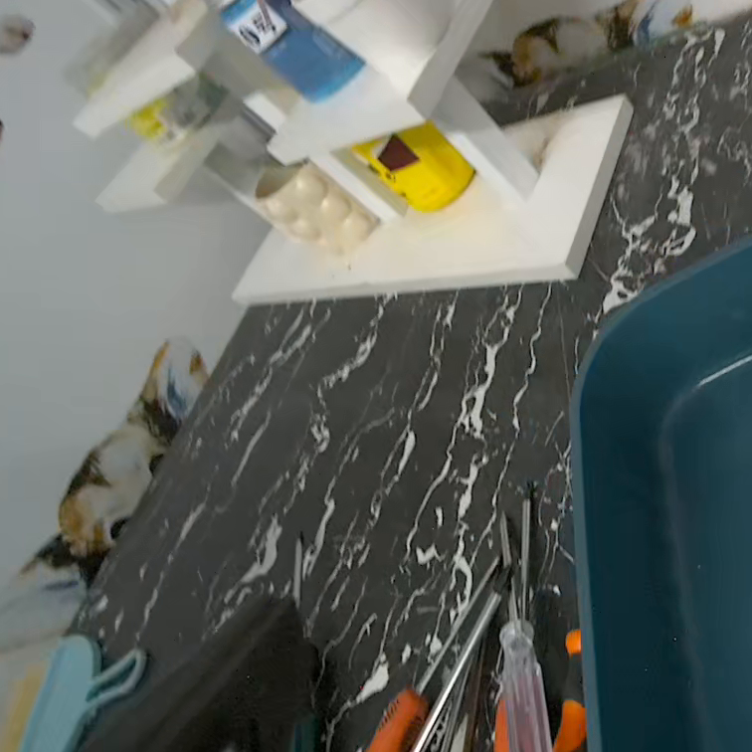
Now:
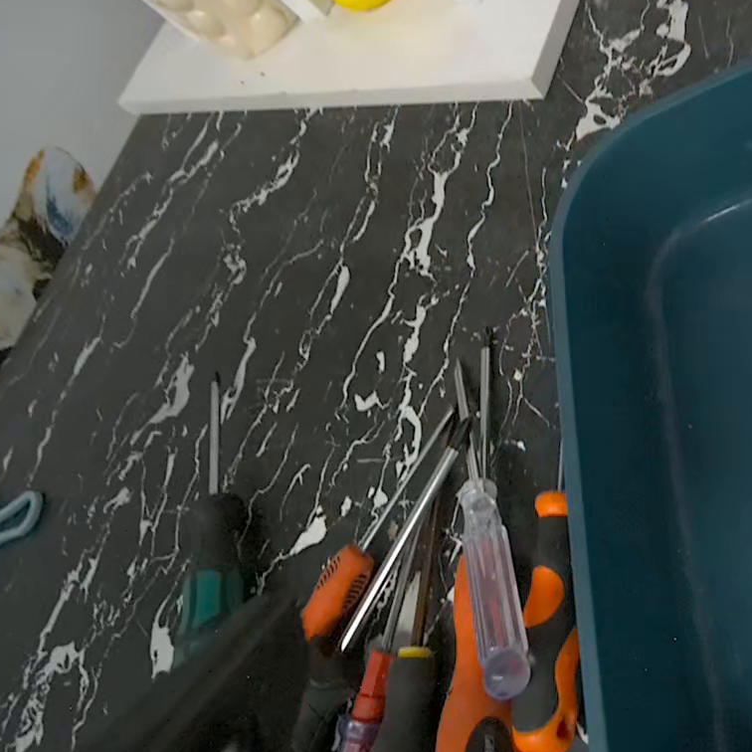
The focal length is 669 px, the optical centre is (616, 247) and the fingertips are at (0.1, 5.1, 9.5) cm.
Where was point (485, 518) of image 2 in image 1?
[522, 656]
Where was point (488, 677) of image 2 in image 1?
out of view
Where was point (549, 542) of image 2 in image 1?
[577, 679]
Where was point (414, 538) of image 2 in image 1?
[462, 681]
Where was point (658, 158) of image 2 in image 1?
[658, 330]
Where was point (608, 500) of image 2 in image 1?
[617, 631]
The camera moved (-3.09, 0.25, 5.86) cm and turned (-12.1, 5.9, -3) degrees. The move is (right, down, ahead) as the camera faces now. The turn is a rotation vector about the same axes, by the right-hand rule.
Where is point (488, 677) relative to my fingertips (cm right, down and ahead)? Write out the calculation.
In image 1: out of view, so can't triangulate
Estimated depth: about 23.4 cm
Right of the camera: about -4.5 cm
Down from the camera: about 14.0 cm
Offset = (right, down, depth) - fingertips = (-4.5, 14.0, 23.4) - (0.1, 5.1, 9.5) = (-4.6, 8.9, 13.9) cm
Between the fingers? no
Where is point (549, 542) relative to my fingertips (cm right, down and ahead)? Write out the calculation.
In image 1: (577, 679)
Lens distortion: small
With the camera's turn undone = (577, 679) rotated by (12.1, -5.9, 3) degrees = (497, 500)
Disparity in x = 497 - 549 = -52 px
Pixels from centre = 497 - 616 = -119 px
Depth = (focal length * move right - pixels from centre * move ahead) / disparity = (669 * (-3.09) - (-119) * 5.86) / (-52) = (-2067.21 - (-697.34)) / (-52) = -1369.87 / (-52) = 26.3 cm
Right of the camera: about -2.6 cm
Down from the camera: about 10.8 cm
Offset = (right, down, depth) - fingertips = (-2.6, 10.8, 26.3) - (0.1, 5.1, 9.5) = (-2.7, 5.7, 16.8) cm
Between the fingers? no
